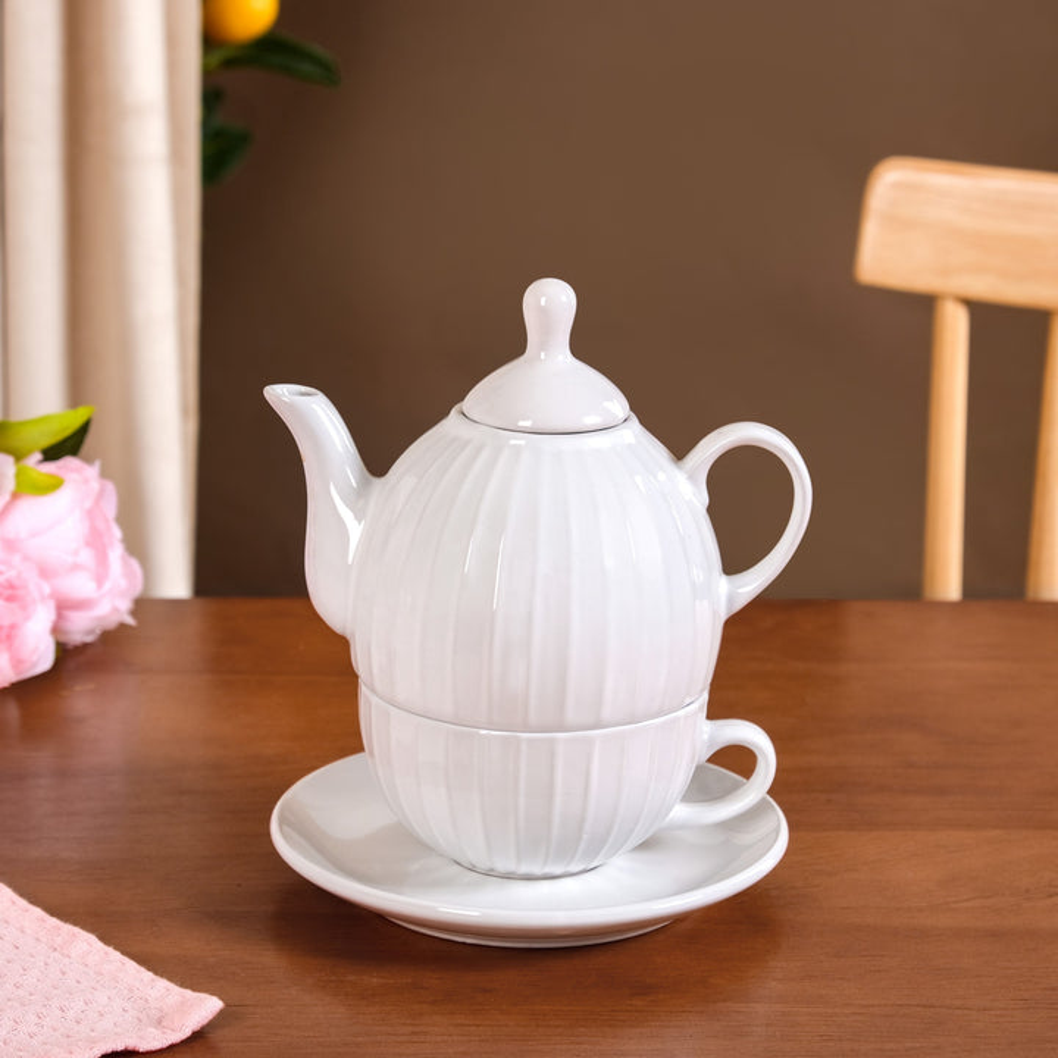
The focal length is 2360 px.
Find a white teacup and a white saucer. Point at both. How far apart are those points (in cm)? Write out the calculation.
White teacup: at (551, 783), depth ≈ 65.6 cm
White saucer: at (515, 908), depth ≈ 66.2 cm
Difference in the image plane ≈ 3.7 cm
Depth difference = 66.2 - 65.6 = 0.6 cm
Distance = sqrt(difference in the image plane^2 + depth difference^2) = sqrt(3.7^2 + 0.6^2) = 3.7 cm
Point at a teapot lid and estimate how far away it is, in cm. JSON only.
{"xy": [547, 376], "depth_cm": 67.0}
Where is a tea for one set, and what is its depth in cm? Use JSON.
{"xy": [529, 661], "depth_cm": 64.2}
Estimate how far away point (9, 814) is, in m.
0.74
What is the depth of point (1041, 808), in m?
0.76
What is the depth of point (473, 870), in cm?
68.5
